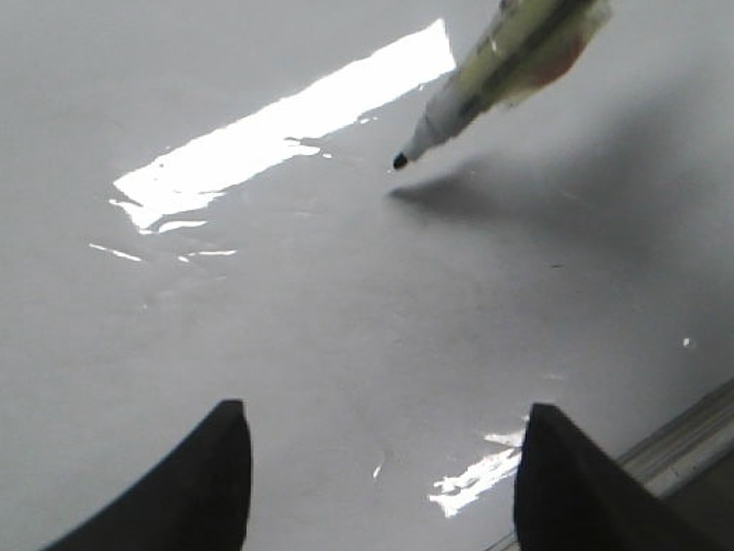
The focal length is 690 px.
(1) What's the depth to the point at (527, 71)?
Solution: ~21.2 centimetres
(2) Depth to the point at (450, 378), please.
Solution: ~24.3 centimetres
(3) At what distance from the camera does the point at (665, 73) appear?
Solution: ~29.0 centimetres
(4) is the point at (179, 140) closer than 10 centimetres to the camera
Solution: no
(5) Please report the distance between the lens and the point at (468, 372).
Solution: ~24.4 centimetres
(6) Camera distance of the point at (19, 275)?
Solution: ~22.9 centimetres
